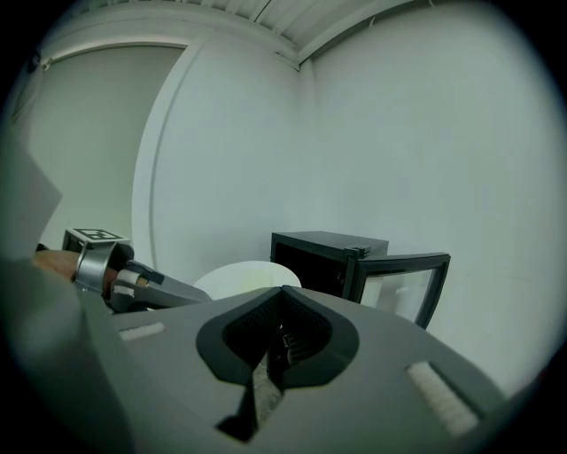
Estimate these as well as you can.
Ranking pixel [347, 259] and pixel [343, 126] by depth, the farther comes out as pixel [343, 126].
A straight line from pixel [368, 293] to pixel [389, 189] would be 0.55 m long.
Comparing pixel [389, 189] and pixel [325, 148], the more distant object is pixel [325, 148].
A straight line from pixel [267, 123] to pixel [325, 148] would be 0.42 m long.
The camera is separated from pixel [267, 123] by 0.78 m.
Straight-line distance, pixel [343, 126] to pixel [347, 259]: 0.85 m.
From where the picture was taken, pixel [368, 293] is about 0.26 m away.
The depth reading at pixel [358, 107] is 0.61 m.
